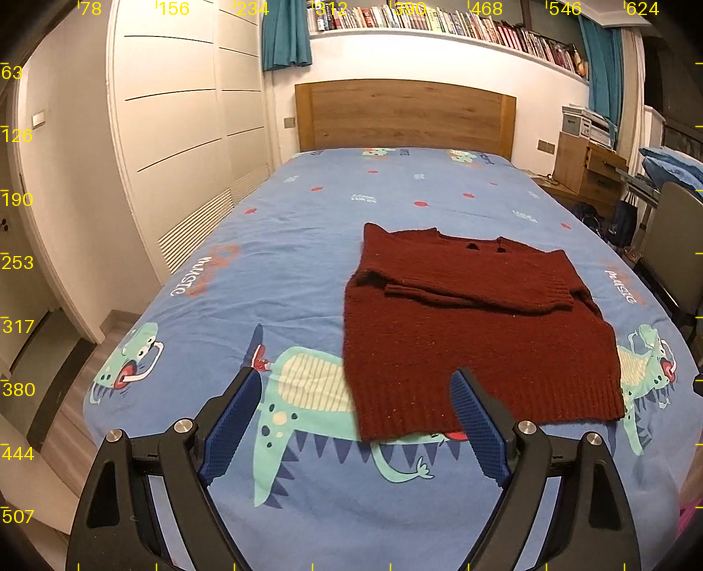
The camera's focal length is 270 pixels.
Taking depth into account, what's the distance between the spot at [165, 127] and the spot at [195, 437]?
About 121.0cm
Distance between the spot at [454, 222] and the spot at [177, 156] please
About 109.9cm
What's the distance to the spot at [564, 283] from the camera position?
About 46.0cm
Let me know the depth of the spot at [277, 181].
About 114.1cm
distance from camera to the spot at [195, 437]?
About 6.4cm
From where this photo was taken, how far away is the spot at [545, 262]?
About 53.4cm
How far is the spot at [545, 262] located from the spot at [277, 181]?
About 110.2cm
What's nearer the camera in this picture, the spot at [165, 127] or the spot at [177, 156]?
The spot at [165, 127]
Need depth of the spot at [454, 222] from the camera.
About 75.2cm
